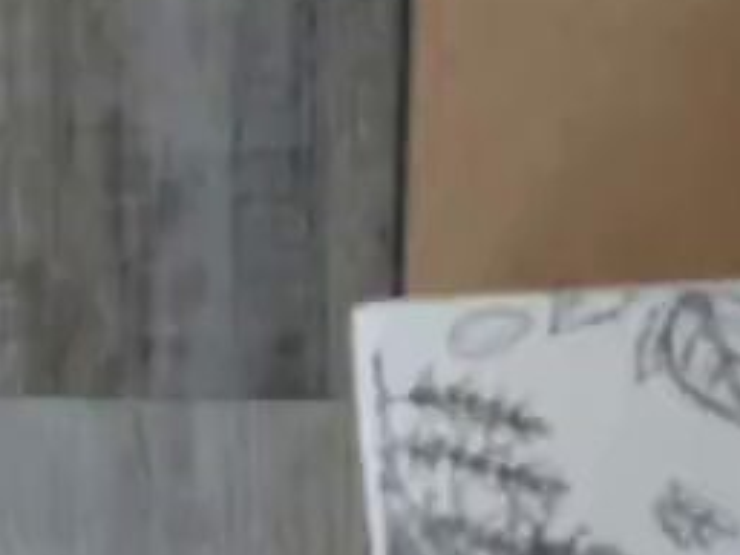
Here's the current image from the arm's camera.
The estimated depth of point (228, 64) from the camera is 38.4cm.
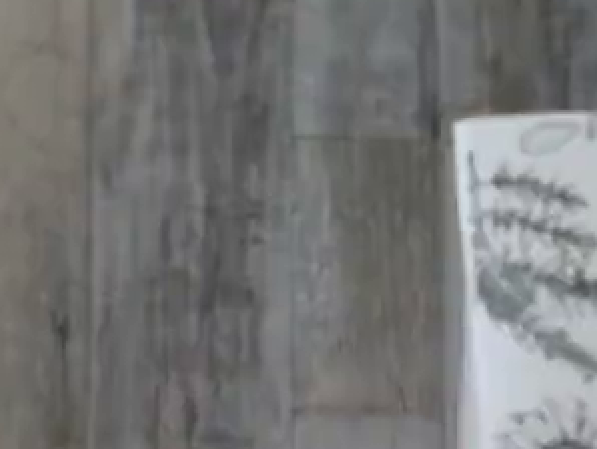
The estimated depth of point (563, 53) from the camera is 41.8cm.
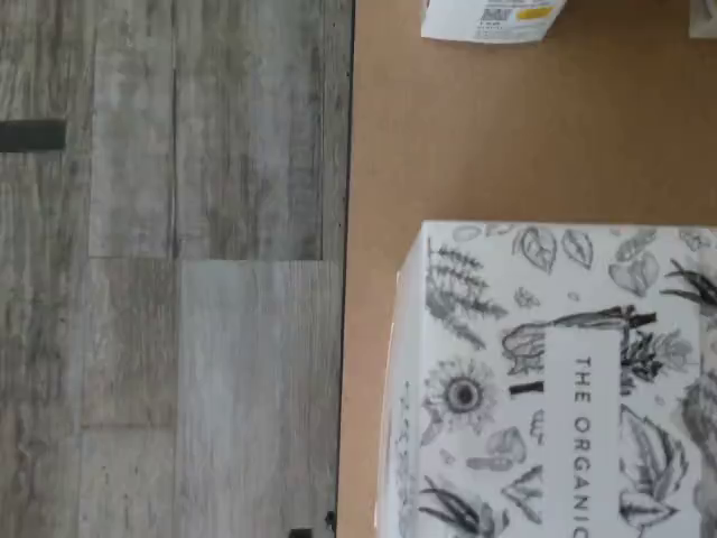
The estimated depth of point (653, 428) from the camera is 13.2cm.
